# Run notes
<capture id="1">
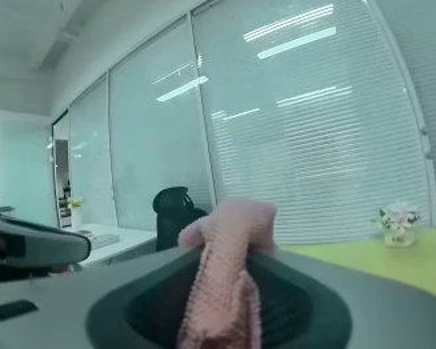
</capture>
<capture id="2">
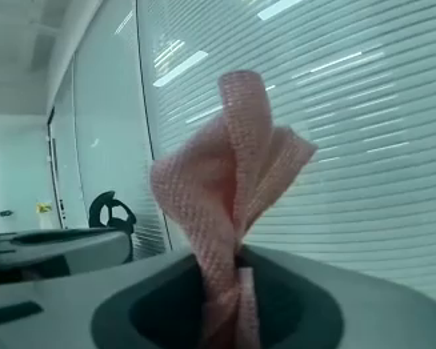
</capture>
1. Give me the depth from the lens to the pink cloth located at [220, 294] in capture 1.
~8.3 cm
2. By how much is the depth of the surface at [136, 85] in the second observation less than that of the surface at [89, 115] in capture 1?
122.0 cm
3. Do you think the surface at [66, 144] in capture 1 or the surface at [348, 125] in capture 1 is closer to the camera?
The surface at [348, 125] in capture 1
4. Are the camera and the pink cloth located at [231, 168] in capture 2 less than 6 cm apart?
Nope
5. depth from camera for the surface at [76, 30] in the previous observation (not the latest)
~209.3 cm
